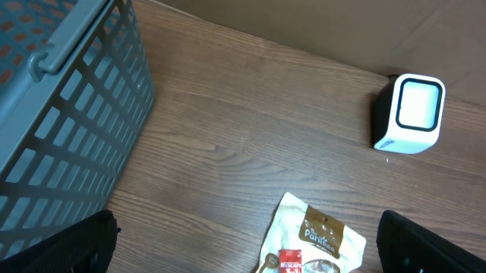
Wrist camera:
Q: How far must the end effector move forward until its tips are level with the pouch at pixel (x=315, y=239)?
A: ~8.0 in.
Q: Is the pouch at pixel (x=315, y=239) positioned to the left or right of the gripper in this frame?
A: Right.
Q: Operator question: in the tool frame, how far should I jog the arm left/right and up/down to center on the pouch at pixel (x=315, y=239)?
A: Right: 4.4 in / down: 9.4 in.
